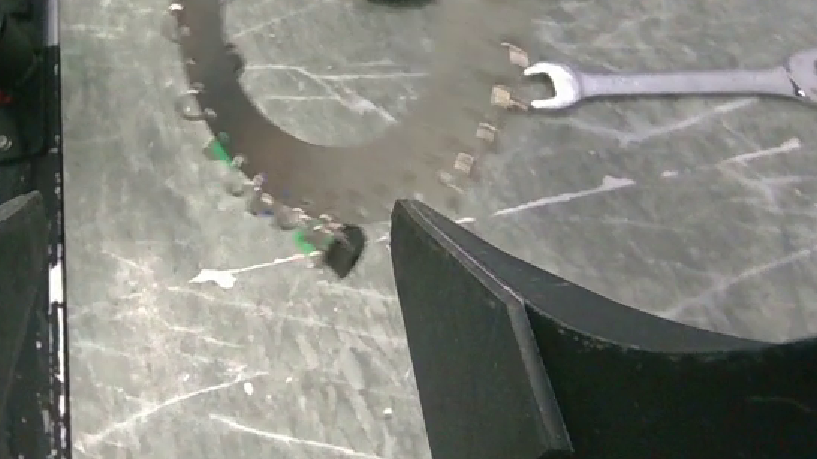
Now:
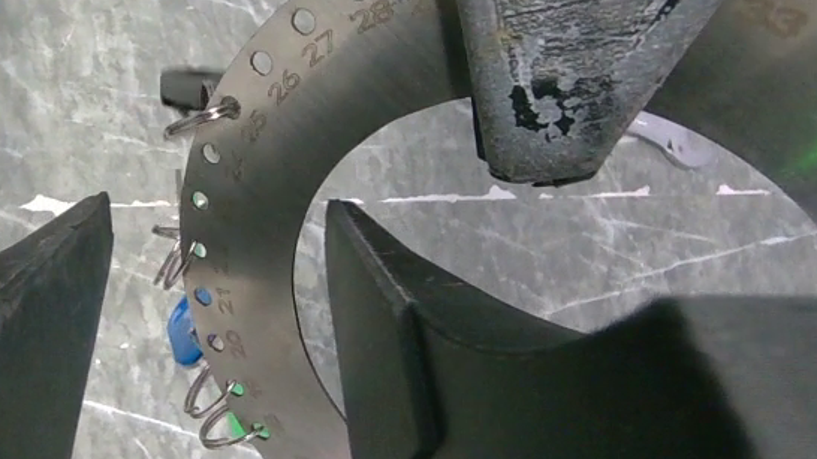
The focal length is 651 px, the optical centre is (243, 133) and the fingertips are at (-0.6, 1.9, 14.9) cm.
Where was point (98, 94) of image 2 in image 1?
[234, 187]
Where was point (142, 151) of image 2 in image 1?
[274, 220]
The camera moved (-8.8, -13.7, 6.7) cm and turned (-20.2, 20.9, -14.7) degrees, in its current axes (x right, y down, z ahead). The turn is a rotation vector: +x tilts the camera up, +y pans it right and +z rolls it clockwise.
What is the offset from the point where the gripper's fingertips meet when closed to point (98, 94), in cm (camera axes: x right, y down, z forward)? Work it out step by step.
Match in image 1: (234, 187)
Lens distortion: small
Without the rotation = (234, 187) rotated by (20.2, -20.9, 14.7) degrees = (-4, -90)
Parallax in y = -90 − 94 = -184 px
Pixels from centre = -90 − 133 = -223 px
Depth = (focal length × move down − pixels from centre × move ahead) ÷ parallax = (651 × (-13.7) − (-223) × 6.7) ÷ (-184) = (-8918.7 − (-1494.1)) ÷ (-184) = -7424.6 ÷ (-184) = 40.4 cm
Right of the camera = (x − centre x) × depth ÷ focal length = (98 − 243) × 40.4 ÷ 651 = -9.0 cm
Down from the camera = (y − centre y) × depth ÷ focal length = (94 − 133) × 40.4 ÷ 651 = -2.4 cm
From the fingertips = (right, down, depth) − fingertips = (-9.0, -2.4, 40.4) − (-0.6, 1.9, 14.9) = (-8.4, -4.3, 25.5) cm
If I closed now, would that point be between the fingertips? no
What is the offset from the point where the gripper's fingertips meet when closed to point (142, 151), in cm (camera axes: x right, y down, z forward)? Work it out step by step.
Match in image 1: (274, 220)
Lens distortion: small
Without the rotation = (274, 220) rotated by (20.2, -20.9, 14.7) degrees = (34, -41)
Parallax in y = -41 − 151 = -192 px
Pixels from centre = -41 − 133 = -174 px
Depth = (focal length × move down − pixels from centre × move ahead) ÷ parallax = (651 × (-13.7) − (-174) × 6.7) ÷ (-192) = (-8918.7 − (-1165.8)) ÷ (-192) = -7752.9 ÷ (-192) = 40.4 cm
Right of the camera = (x − centre x) × depth ÷ focal length = (142 − 243) × 40.4 ÷ 651 = -6.3 cm
Down from the camera = (y − centre y) × depth ÷ focal length = (151 − 133) × 40.4 ÷ 651 = 1.1 cm
From the fingertips = (right, down, depth) − fingertips = (-6.3, 1.1, 40.4) − (-0.6, 1.9, 14.9) = (-5.7, -0.8, 25.5) cm
If I closed now, would that point be between the fingertips? no
